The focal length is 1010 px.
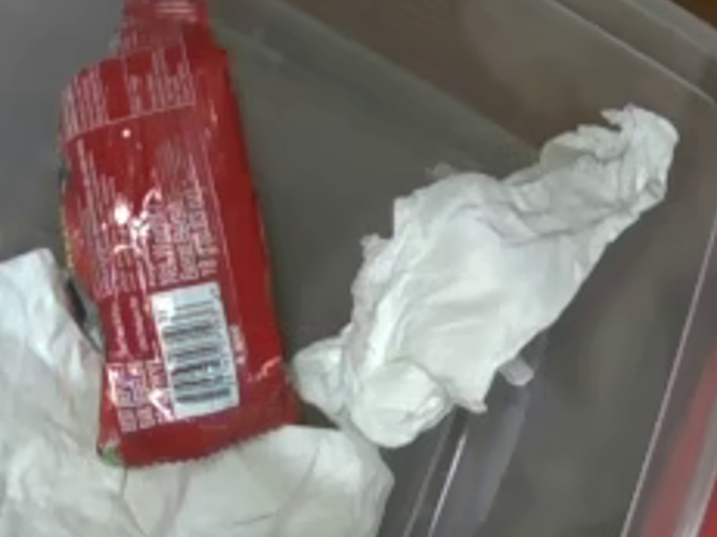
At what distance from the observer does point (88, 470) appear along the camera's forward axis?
0.807ft

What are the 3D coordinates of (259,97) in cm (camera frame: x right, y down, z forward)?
(-2.9, -4.9, 30.2)

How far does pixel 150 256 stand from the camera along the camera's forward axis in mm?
251

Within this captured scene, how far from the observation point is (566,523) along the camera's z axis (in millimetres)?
259

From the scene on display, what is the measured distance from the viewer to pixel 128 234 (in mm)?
251

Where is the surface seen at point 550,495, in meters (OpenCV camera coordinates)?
(0.053, 0.063, 0.274)

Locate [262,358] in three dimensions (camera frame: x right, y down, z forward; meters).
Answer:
(-0.024, 0.023, 0.254)

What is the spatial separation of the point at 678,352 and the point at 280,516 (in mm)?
110

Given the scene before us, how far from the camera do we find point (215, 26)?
0.30 meters

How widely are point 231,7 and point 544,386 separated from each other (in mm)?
143

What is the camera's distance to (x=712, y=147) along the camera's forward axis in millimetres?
257

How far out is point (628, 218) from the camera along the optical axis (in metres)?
0.27

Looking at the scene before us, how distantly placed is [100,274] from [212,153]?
4.1 centimetres

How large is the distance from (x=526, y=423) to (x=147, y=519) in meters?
0.12

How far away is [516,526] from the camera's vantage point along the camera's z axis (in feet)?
0.94

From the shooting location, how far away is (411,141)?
0.32 metres

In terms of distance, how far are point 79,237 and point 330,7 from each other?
101 millimetres

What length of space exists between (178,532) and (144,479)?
0.02 meters
